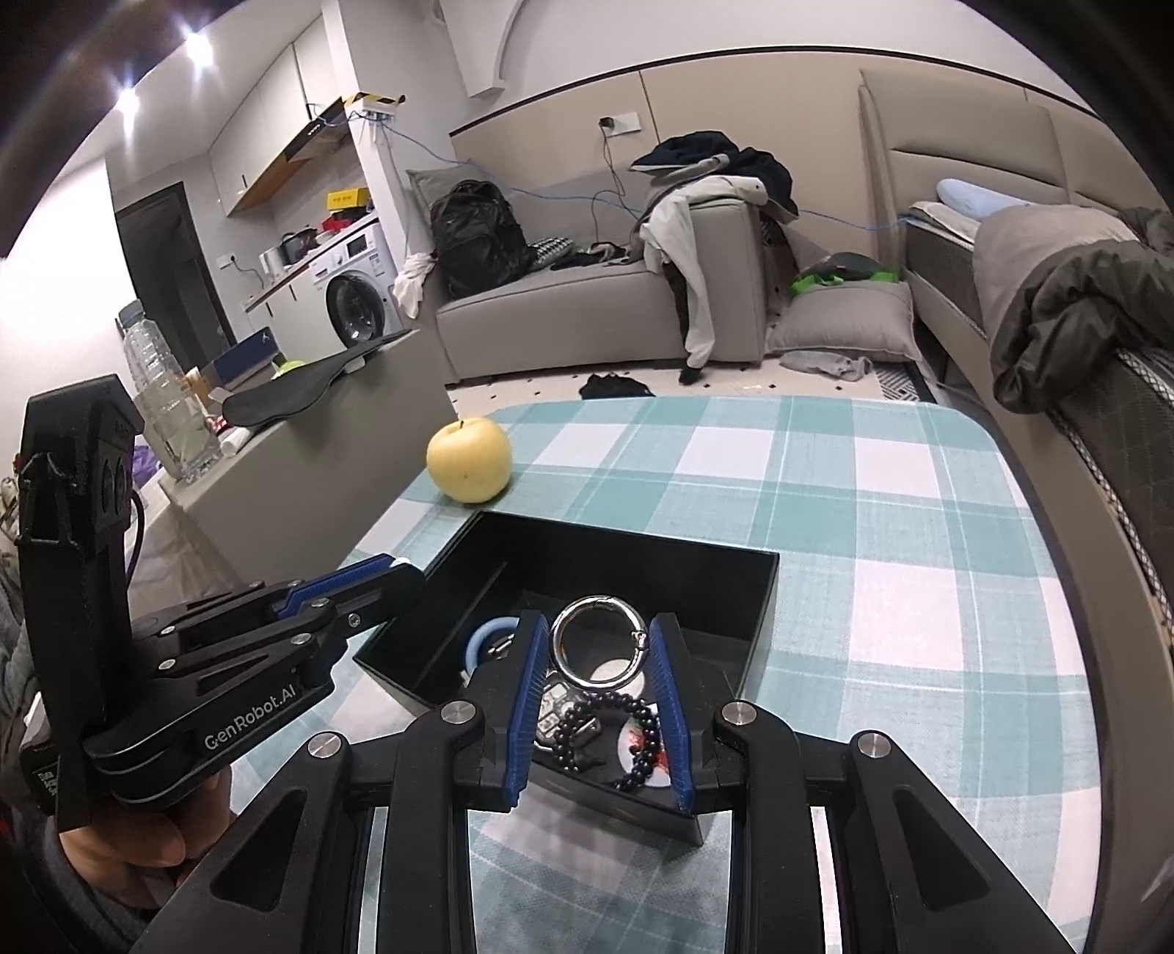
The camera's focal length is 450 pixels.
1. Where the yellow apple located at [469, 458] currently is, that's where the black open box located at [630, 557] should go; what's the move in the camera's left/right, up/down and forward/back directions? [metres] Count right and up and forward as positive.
-0.122, +0.066, +0.131
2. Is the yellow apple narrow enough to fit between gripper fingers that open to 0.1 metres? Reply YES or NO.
YES
